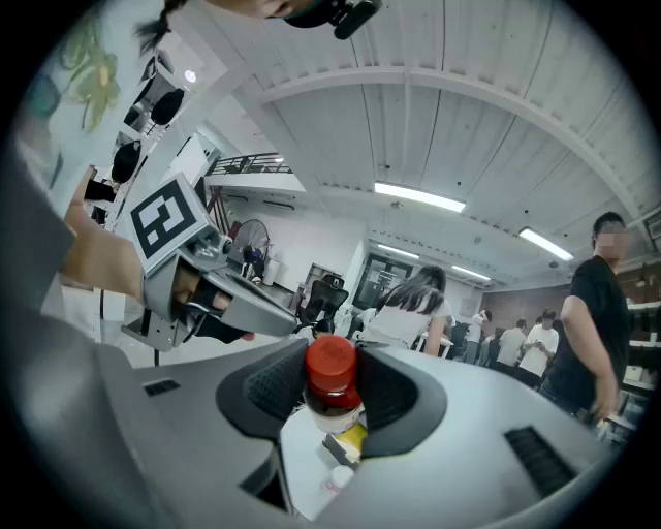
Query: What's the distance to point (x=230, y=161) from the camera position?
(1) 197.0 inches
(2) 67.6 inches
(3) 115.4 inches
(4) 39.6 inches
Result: 1
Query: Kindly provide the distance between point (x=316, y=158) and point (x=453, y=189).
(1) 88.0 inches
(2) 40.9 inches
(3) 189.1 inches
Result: 1
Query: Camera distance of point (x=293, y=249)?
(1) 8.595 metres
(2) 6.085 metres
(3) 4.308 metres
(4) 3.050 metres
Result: 3
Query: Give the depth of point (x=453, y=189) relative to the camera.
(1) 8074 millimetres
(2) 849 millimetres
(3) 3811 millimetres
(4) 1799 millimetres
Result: 4
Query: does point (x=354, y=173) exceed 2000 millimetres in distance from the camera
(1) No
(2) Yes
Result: 2
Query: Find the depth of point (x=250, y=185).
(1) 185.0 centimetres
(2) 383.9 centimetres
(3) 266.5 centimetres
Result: 2
